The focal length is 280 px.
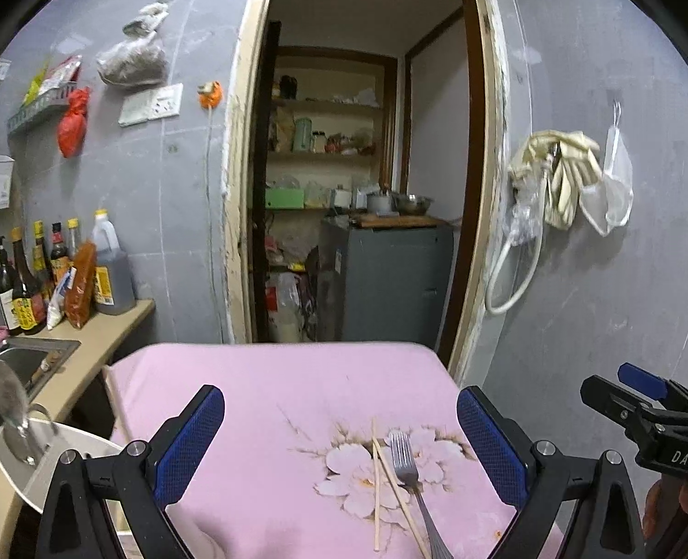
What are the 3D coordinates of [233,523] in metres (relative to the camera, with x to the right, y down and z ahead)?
(-0.101, 0.217, 0.169)

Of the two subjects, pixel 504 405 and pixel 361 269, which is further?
pixel 361 269

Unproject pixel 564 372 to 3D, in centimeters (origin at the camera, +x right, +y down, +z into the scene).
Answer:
(59.7, 23.1, 56.0)

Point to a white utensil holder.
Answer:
[32, 457]

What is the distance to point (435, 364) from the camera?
44.1 cm

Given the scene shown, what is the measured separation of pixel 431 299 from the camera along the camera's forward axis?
1230mm

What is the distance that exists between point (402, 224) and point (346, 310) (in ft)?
1.356

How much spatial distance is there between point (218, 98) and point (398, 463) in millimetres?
754

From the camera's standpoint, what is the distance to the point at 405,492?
221 mm

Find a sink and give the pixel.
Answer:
(19,360)

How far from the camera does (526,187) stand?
1.985 feet

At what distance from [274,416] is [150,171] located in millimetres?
611

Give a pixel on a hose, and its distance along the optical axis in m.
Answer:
[538,247], 0.632 m

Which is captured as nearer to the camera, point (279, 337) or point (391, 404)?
point (391, 404)

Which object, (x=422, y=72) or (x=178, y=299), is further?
(x=422, y=72)

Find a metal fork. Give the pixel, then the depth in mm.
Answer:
(412, 484), 230 mm

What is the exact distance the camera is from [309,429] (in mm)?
305

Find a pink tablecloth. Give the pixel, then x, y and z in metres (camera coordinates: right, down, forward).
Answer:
(300, 393), at (-0.060, 0.153, 0.360)

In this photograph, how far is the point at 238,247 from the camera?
65.7 centimetres

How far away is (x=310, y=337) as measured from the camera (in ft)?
5.666

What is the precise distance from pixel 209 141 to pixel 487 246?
0.794 metres

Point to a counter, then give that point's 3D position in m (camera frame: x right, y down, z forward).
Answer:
(102,337), at (-0.494, 0.103, 0.413)

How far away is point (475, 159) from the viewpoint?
0.768 metres
